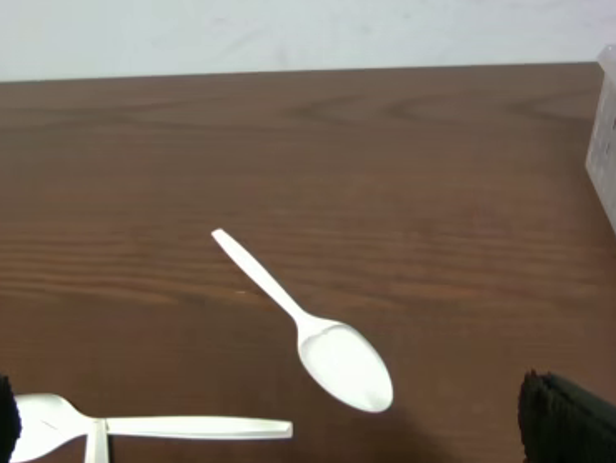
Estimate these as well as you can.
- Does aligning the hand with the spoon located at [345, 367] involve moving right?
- yep
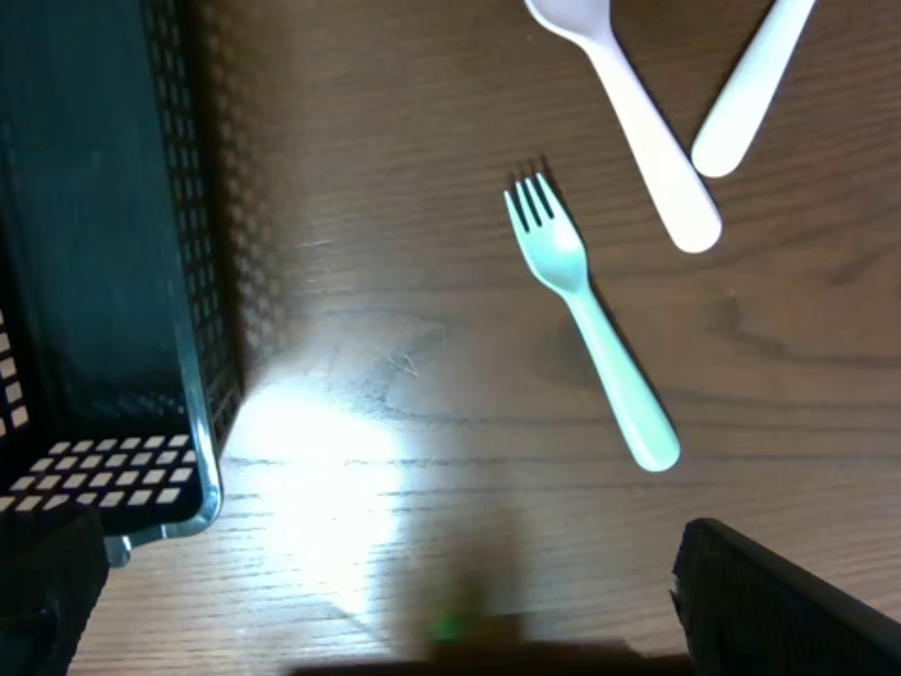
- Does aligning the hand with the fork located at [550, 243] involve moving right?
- yep
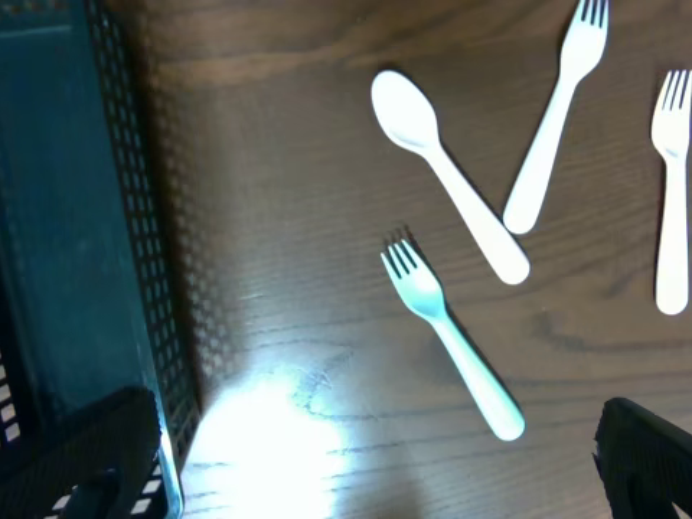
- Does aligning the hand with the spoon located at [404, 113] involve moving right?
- yep
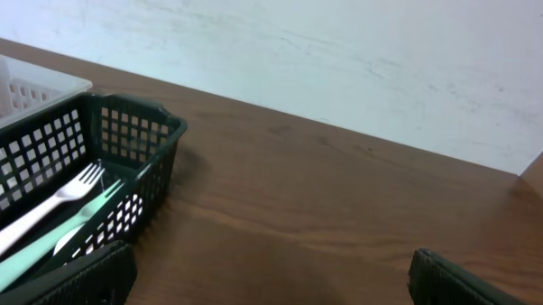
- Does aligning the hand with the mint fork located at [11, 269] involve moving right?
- nope
